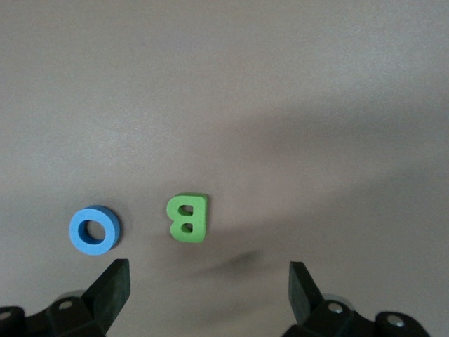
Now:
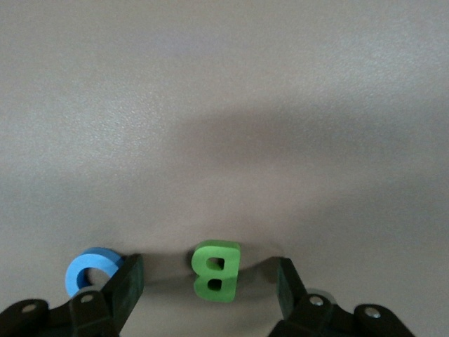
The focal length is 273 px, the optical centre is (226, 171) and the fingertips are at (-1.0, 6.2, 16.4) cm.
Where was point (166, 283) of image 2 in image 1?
[147, 229]
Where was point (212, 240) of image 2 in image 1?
[183, 193]
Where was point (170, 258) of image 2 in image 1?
[150, 208]
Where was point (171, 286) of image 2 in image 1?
[153, 233]
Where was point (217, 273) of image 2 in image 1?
[188, 218]
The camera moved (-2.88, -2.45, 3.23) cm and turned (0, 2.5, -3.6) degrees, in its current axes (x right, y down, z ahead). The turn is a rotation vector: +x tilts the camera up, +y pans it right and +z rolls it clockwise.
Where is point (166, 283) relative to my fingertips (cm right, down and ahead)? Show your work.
In image 1: (147, 229)
Lens distortion: small
Without the rotation = (147, 229) rotated by (0, -2.5, 3.6) degrees = (130, 224)
Parallax in y = 224 - 283 = -59 px
Pixels from centre = 224 - 171 = 53 px
Depth = (focal length * move down - pixels from centre * move ahead) / parallax = (273 * (-2.45) - 53 * 3.23) / (-59) = (-668.85 - 171.19) / (-59) = -840.04 / (-59) = 14.2 cm
Right of the camera = (x - centre x) * depth / focal length = (166 - 226) * 14.2 / 273 = -3.1 cm
Down from the camera = (y - centre y) * depth / focal length = (283 - 171) * 14.2 / 273 = 5.8 cm
From the fingertips = (right, down, depth) - fingertips = (-3.1, 5.8, 14.2) - (-1.0, 6.2, 16.4) = (-2.1, -0.4, -2.2) cm
If I closed now, would that point be between the fingertips? maybe
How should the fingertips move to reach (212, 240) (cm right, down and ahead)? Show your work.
In image 1: (183, 193)
Lens distortion: small
Without the rotation = (183, 193) rotated by (0, -2.5, 3.6) degrees = (169, 190)
Parallax in y = 190 - 240 = -50 px
Pixels from centre = 190 - 171 = 19 px
Depth = (focal length * move down - pixels from centre * move ahead) / parallax = (273 * (-2.45) - 19 * 3.23) / (-50) = (-668.85 - 61.37) / (-50) = -730.22 / (-50) = 14.6 cm
Right of the camera = (x - centre x) * depth / focal length = (212 - 226) * 14.6 / 273 = -0.7 cm
Down from the camera = (y - centre y) * depth / focal length = (240 - 171) * 14.6 / 273 = 3.7 cm
From the fingertips = (right, down, depth) - fingertips = (-0.7, 3.7, 14.6) - (-1.0, 6.2, 16.4) = (0.3, -2.5, -1.8) cm
If I closed now, would that point be between the fingertips? no
